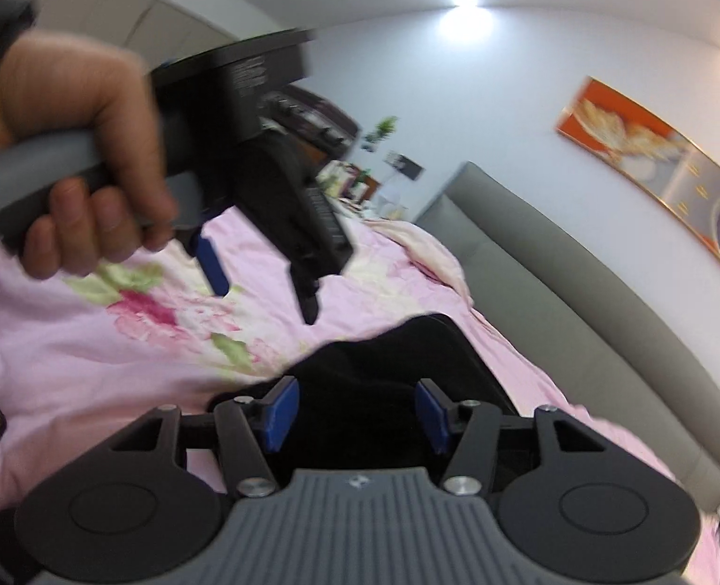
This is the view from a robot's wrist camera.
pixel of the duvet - <105, 361>
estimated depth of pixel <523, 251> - 1.325 m
